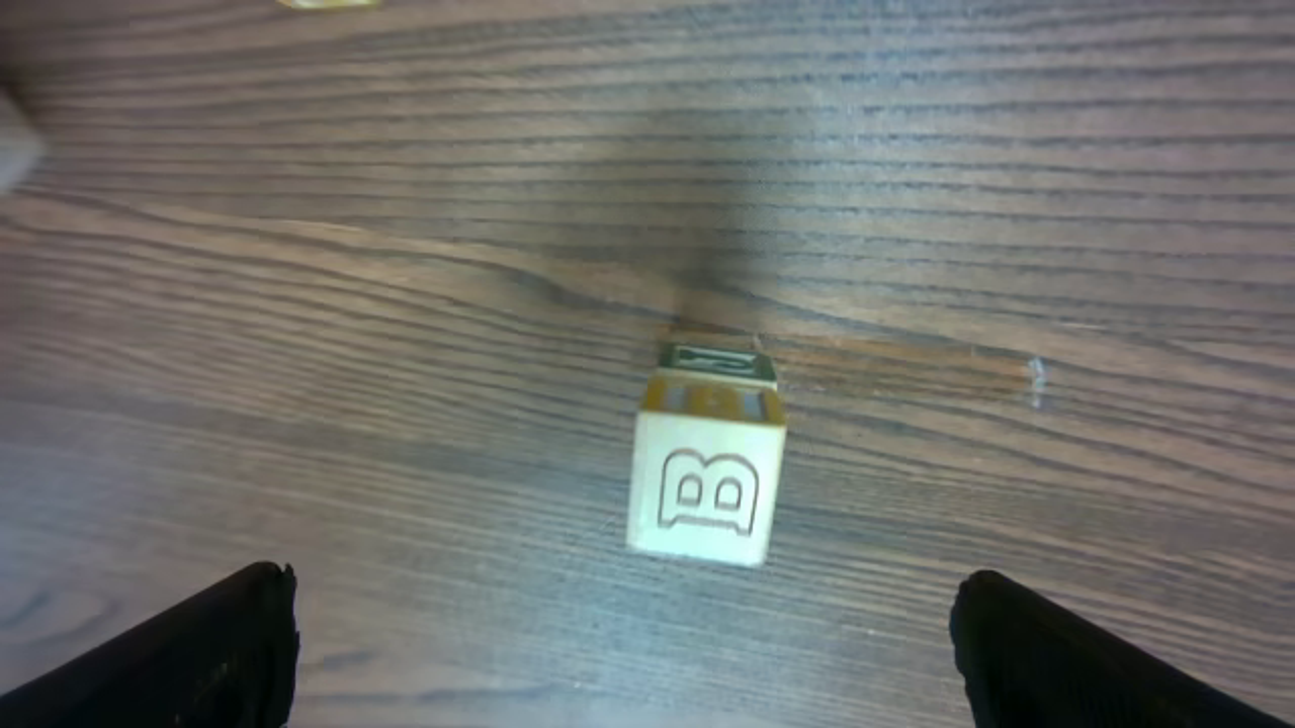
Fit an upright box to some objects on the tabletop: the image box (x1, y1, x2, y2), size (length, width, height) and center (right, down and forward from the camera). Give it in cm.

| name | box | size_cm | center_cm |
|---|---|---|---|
| white letter block | [627, 344, 785, 566] | [3.4, 2.9, 9.2] | [1.6, 1.2, 17.3] |

